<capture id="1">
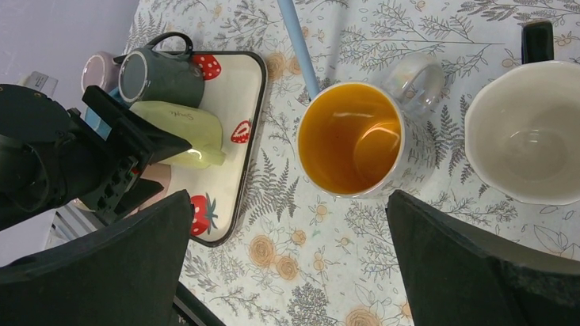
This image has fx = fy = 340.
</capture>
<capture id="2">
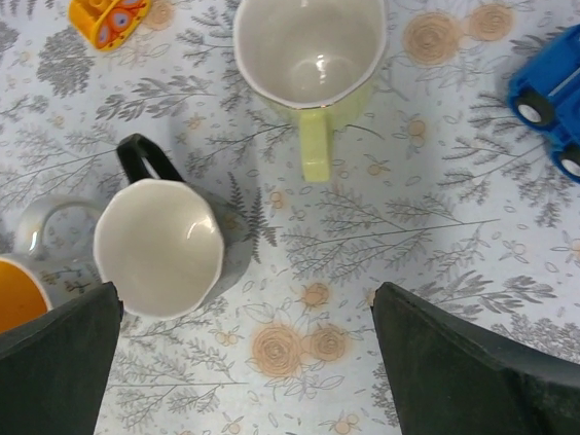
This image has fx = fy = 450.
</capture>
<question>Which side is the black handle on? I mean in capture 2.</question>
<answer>left</answer>
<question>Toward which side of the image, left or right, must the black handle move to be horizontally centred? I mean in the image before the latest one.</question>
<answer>left</answer>
